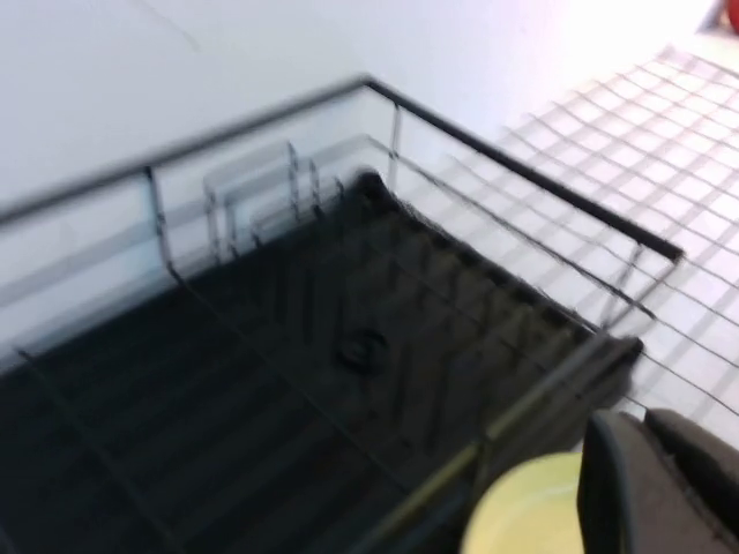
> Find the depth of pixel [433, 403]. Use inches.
20.5 inches
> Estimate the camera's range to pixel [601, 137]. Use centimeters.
85.9 centimeters
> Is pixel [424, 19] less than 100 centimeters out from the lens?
yes
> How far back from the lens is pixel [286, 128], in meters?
0.581 meters
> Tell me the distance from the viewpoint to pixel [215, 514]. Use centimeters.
44.1 centimeters
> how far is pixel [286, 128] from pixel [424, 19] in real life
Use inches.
6.5 inches
